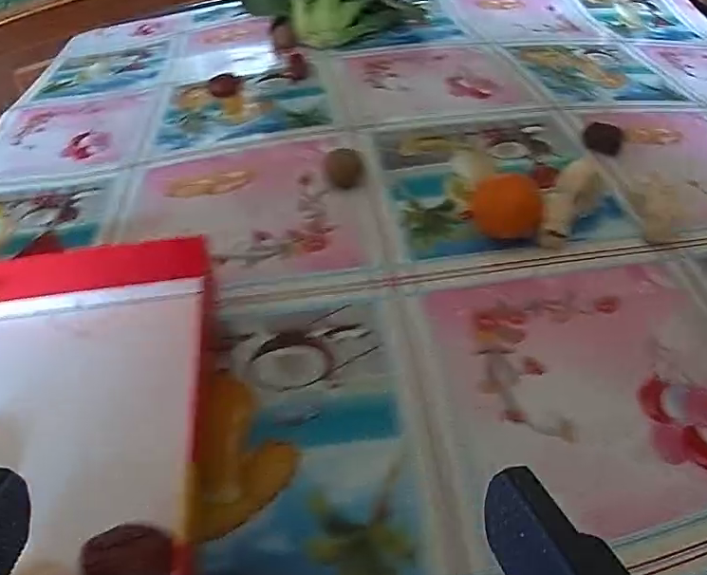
The distance from the camera to the spot at column 331, row 491 is 18.0 cm.
The distance from the camera to the spot at column 583, row 248 is 26.6 cm.
The distance from the camera to the spot at column 120, row 231 is 30.4 cm.
